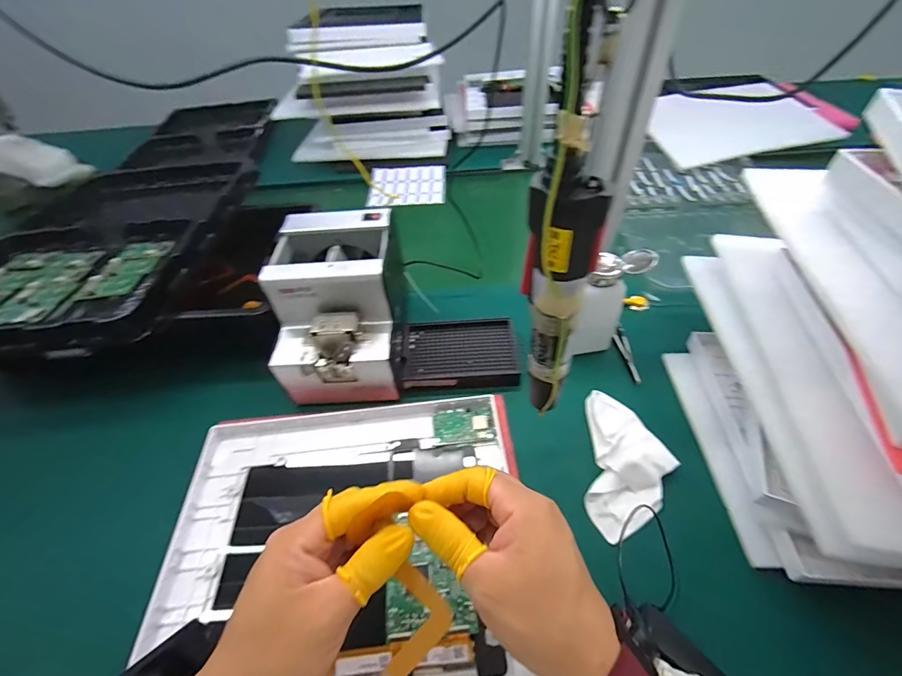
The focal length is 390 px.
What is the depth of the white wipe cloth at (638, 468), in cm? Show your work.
Edges: (610, 396), (611, 544)
True size: about 14.6 cm
Size in the image = sqrt((611 - 610)^2 + (544 - 396)^2) = 148 px
Distance = focal length * true size / size in the image = 390 * 14.6 / 148 = 38.5 cm
